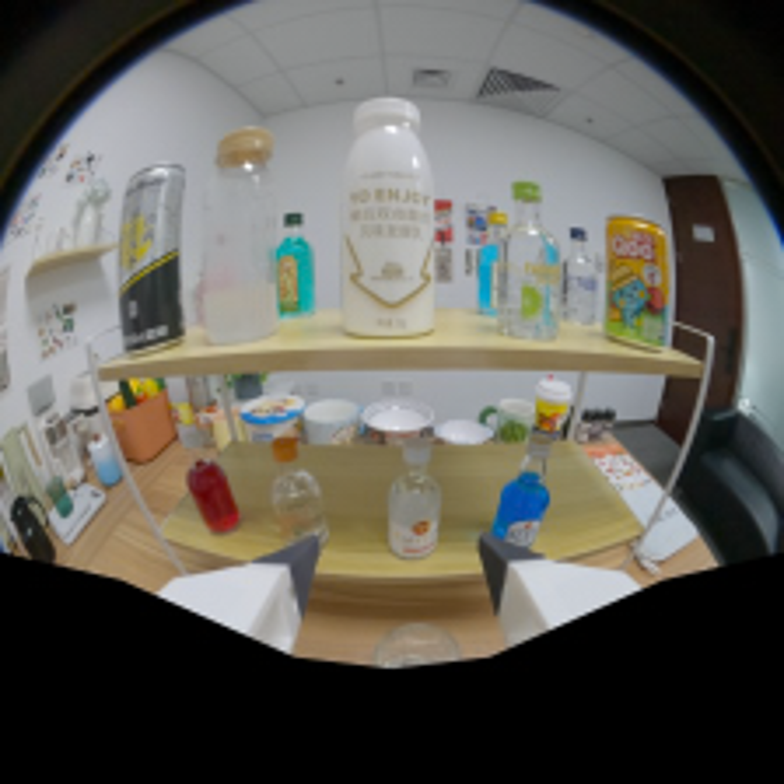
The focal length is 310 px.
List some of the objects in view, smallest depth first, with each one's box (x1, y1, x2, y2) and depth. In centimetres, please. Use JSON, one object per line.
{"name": "white milk bottle", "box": [340, 98, 434, 336], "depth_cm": 13.5}
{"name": "clear bottle green cap", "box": [511, 182, 542, 203], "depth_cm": 13.7}
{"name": "clear bottle with cork", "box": [203, 126, 276, 343], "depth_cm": 14.0}
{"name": "clear bottle with cork", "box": [497, 182, 564, 340], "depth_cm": 14.8}
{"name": "clear bottle white cap", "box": [402, 438, 430, 466], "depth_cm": 19.2}
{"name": "clear bottle with cork", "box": [388, 438, 441, 560], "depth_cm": 19.6}
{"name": "blue liquid bottle", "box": [490, 430, 553, 546], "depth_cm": 19.7}
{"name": "clear bottle with cork", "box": [273, 438, 329, 546], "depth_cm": 20.1}
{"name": "red liquid bottle", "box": [186, 458, 238, 532], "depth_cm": 20.9}
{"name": "blue liquid bottle", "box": [476, 210, 508, 315], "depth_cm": 22.8}
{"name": "blue liquid bottle", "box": [276, 214, 315, 318], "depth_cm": 24.2}
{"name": "orange basket", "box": [108, 392, 175, 462], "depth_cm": 53.3}
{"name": "white bowl", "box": [434, 420, 494, 444], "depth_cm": 66.1}

